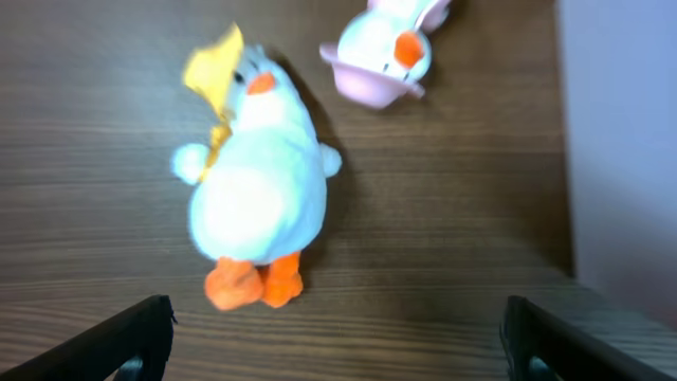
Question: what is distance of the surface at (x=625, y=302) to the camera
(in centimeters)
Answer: Around 23.3cm

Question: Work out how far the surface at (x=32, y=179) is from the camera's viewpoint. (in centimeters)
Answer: Around 24.6cm

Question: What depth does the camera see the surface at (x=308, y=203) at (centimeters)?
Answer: Around 18.4cm

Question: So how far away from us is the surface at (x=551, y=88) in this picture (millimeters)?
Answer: Around 228mm

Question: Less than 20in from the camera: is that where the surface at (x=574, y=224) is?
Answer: Yes

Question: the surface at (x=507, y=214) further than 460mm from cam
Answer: No

